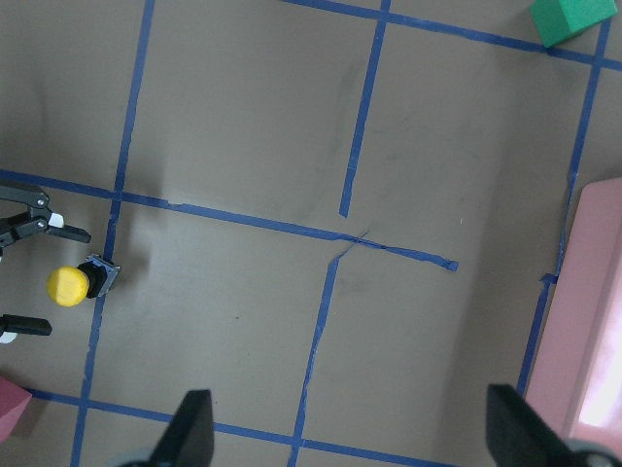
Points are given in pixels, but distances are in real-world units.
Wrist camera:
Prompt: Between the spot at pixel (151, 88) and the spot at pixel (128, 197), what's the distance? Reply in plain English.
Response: I'd say 119 mm.

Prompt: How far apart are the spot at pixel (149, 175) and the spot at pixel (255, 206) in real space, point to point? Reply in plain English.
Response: I'd say 118 mm.

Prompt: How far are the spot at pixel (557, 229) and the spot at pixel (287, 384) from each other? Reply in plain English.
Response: Just about 344 mm.

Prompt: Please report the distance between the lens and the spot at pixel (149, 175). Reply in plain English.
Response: I'd say 485 mm.

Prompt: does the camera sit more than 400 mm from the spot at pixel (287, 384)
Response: yes

